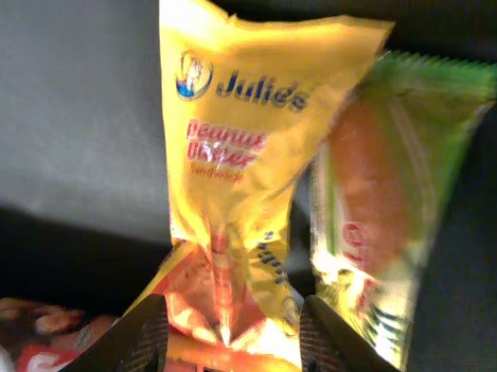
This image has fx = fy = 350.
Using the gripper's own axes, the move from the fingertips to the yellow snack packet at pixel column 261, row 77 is 9 mm right, 59 mm up and 27 mm forward.
